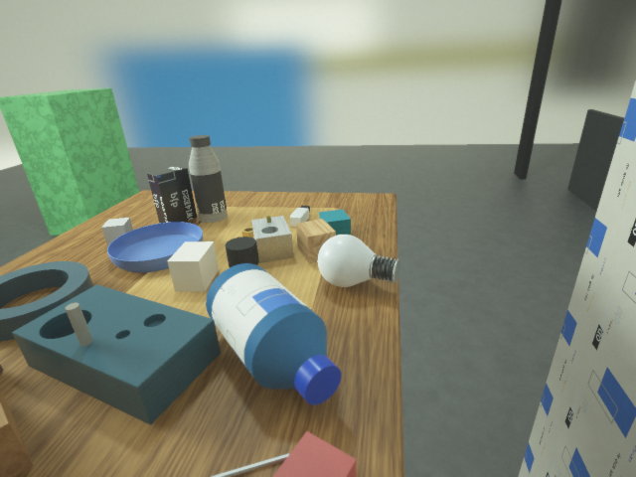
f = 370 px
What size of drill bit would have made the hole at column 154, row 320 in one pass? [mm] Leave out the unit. 18
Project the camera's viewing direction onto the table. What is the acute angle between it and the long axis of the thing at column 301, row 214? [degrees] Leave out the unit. 17
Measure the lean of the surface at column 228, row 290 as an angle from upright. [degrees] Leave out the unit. 55
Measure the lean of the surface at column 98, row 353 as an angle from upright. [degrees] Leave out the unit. 90
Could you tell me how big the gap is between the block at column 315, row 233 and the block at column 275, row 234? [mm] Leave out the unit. 10
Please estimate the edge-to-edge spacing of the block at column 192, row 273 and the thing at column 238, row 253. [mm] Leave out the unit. 13
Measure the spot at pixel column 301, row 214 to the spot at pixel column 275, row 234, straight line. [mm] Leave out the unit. 112
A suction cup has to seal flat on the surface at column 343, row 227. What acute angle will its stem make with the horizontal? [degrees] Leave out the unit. 0
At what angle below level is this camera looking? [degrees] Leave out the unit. 26
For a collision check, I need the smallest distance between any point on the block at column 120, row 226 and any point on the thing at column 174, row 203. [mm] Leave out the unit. 47
